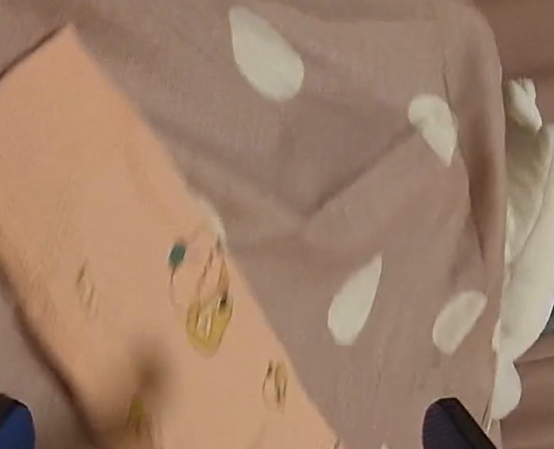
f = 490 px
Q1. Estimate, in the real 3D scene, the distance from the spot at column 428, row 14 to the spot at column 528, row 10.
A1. 92.2 centimetres

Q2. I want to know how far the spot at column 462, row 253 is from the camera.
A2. 44.8 centimetres

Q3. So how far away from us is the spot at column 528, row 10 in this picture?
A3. 105.7 centimetres

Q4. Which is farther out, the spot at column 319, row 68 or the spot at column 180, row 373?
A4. The spot at column 319, row 68

